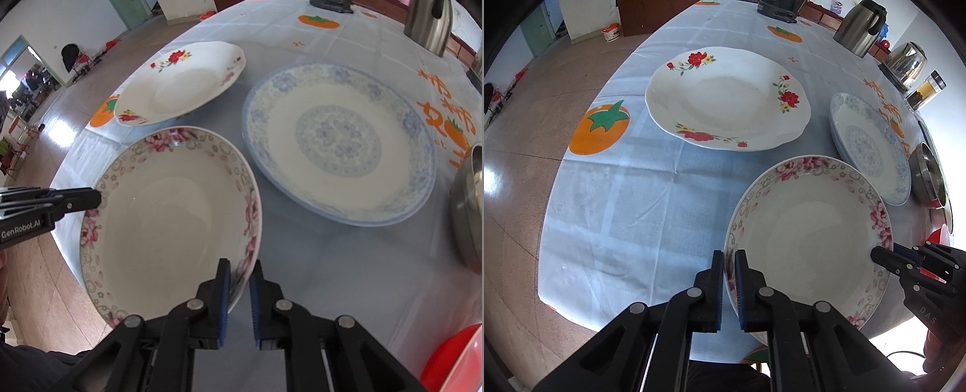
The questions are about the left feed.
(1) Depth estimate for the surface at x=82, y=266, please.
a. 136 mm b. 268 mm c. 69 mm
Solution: a
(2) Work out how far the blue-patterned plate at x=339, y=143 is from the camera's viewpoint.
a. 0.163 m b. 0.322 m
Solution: a
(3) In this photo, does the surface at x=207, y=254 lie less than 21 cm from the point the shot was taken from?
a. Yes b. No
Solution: a
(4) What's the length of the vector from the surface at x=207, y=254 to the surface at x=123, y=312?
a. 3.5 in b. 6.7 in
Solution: a
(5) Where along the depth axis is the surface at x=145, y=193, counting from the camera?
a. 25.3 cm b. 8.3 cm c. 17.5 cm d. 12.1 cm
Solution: c
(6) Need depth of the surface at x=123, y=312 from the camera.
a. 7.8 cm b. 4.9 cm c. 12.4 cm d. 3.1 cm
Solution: c
